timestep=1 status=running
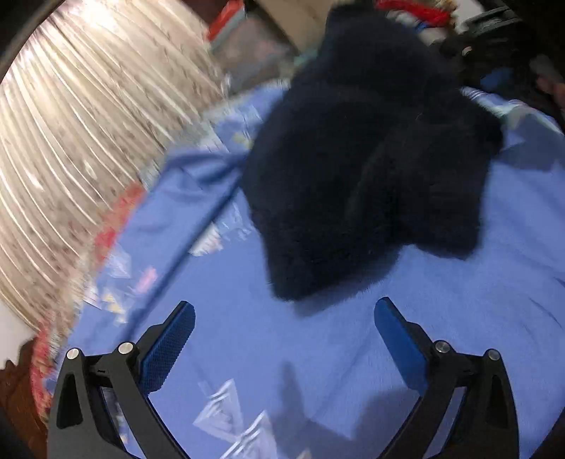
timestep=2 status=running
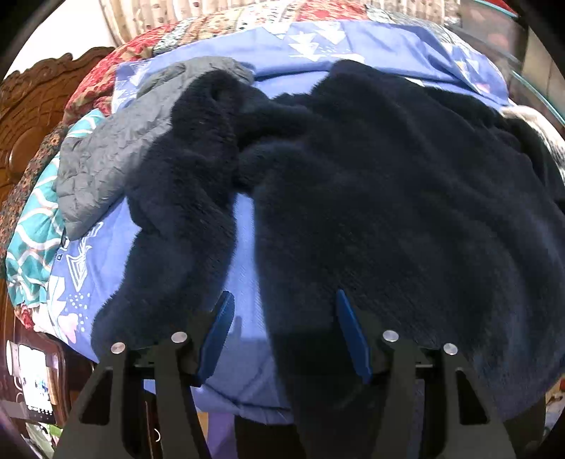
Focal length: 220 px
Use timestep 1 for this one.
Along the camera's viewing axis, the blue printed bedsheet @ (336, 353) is 16.5 centimetres out.
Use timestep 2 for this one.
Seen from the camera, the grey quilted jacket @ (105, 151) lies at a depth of 26.3 centimetres.
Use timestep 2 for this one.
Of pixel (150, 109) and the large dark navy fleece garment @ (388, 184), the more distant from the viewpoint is pixel (150, 109).
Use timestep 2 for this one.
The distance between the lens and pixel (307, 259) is 16.1 centimetres.
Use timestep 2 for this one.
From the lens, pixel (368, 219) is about 16.8 centimetres away.
